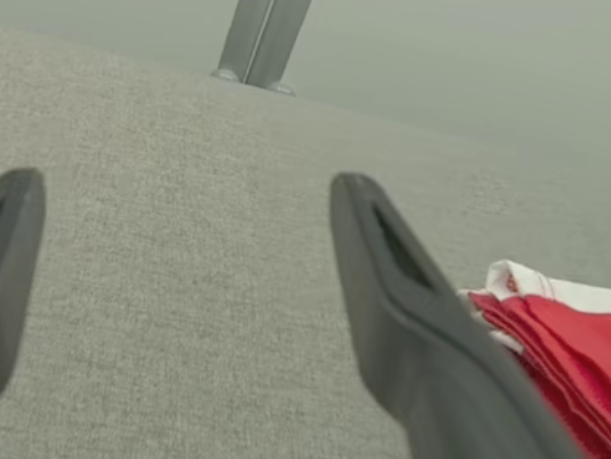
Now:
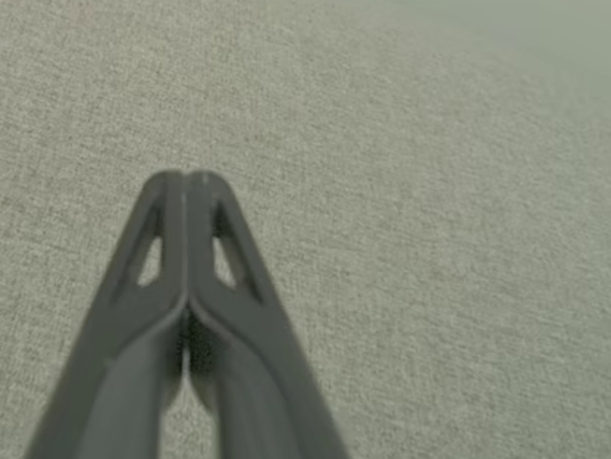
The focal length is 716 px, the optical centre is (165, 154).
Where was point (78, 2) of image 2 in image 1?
[25, 160]
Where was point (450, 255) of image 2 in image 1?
hidden
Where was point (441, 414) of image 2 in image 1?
out of view
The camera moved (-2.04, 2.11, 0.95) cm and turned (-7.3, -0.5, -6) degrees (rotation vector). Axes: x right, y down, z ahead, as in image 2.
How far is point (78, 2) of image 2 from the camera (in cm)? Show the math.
Match in image 1: (25, 160)
Lens distortion: small
Without the rotation = (25, 160) rotated by (7.3, 0.5, 6) degrees = (35, 54)
Parallax in y = 54 − 2 = 52 px
Pixels from centre = 54 − 154 = -100 px
Depth = (focal length × move down − pixels from centre × move ahead) / parallax = (716 × 2.11 − (-100) × 0.95) / 52 = (1510.76 − (-95)) / 52 = 1605.76 / 52 = 30.9 cm
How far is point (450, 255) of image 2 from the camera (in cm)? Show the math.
Match in image 1: hidden, so can't triangulate
Depth ≈ 26.3 cm
